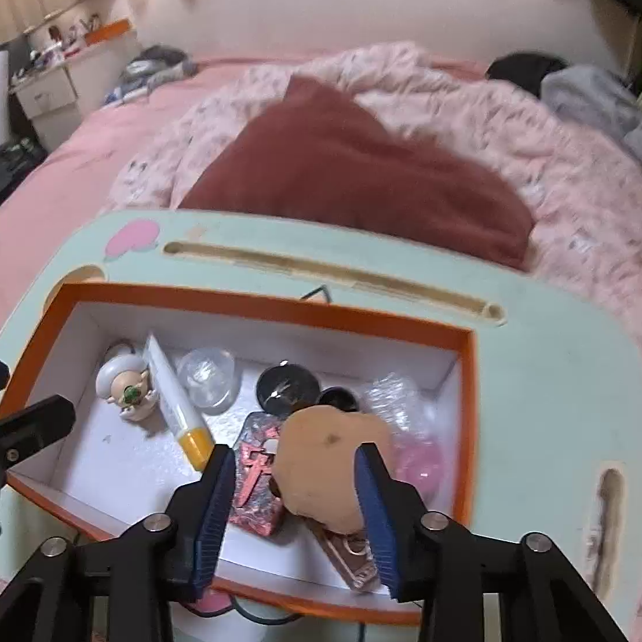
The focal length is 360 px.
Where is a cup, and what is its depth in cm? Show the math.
Position in the image: (211, 376)
Edges: (194, 349), (230, 407)
Size in the image = √((230 - 194)² + (407 - 349)²) = 68 px
Physical size ≈ 4.5 cm
Distance from the camera = focal length × physical size / size in the image = 360 × 4.5 / 68 = 23.8 cm
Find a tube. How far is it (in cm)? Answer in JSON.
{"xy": [173, 403], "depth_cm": 20.0}
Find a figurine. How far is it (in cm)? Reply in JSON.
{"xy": [129, 387], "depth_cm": 19.3}
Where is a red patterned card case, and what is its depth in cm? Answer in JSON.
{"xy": [253, 489], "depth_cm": 16.4}
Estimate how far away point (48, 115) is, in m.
0.923
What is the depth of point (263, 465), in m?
0.166
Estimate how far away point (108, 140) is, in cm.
80.6
